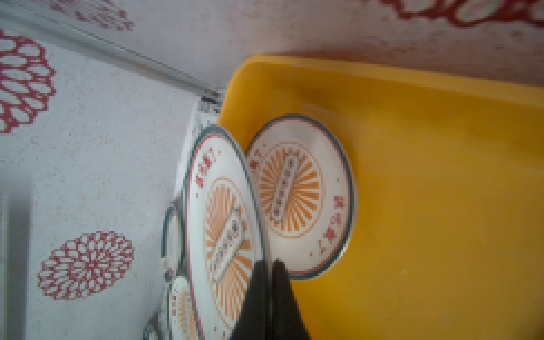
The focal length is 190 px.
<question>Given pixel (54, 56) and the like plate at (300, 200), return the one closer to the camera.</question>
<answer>The like plate at (300, 200)</answer>
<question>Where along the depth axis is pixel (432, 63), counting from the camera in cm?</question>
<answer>Around 12.8 cm</answer>
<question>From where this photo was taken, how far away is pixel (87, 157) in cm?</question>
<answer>Around 40.7 cm</answer>
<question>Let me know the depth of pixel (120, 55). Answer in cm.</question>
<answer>Around 36.9 cm</answer>
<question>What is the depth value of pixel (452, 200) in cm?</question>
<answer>Around 14.4 cm</answer>
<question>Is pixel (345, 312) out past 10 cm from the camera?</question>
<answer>Yes</answer>
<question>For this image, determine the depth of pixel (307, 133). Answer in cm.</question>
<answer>Around 20.5 cm</answer>
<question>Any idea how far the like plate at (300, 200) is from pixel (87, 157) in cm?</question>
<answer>Around 47.1 cm</answer>
